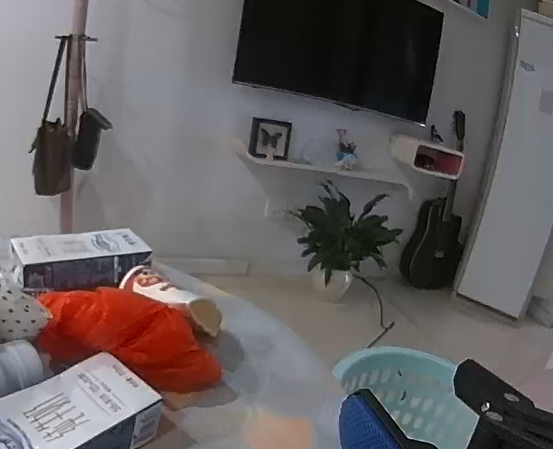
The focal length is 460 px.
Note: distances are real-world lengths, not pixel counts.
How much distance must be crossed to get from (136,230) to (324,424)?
68.90 inches

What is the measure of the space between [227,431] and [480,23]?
2.656 m

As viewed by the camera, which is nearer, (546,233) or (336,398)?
(336,398)

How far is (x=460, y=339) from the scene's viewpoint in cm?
208.6

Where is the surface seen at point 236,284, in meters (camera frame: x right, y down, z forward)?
(-0.181, 0.272, 2.071)

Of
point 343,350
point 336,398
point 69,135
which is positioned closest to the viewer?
point 336,398

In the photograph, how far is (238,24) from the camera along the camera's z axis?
1790mm

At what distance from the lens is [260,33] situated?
1.782 m

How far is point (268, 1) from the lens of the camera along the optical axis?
174.4 cm

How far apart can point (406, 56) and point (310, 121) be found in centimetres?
60.3

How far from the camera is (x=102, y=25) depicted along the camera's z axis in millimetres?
1596

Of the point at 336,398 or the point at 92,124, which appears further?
the point at 92,124

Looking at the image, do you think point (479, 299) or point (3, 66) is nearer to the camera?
point (3, 66)

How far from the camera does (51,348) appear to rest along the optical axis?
0.816 ft

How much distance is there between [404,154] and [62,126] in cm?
160.1

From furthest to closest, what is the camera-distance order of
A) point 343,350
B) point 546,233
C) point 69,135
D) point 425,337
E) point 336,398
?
point 546,233
point 425,337
point 343,350
point 69,135
point 336,398

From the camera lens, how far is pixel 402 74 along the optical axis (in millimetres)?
2096

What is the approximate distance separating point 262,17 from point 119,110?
703 millimetres

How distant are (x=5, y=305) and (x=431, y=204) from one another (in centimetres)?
247.6

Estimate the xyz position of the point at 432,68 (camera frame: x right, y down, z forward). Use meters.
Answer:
(0.824, -0.781, 2.151)

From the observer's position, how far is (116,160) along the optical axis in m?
1.801

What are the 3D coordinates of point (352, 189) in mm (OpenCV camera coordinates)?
(382, -177, 2260)

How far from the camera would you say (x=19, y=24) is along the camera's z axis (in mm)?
1443
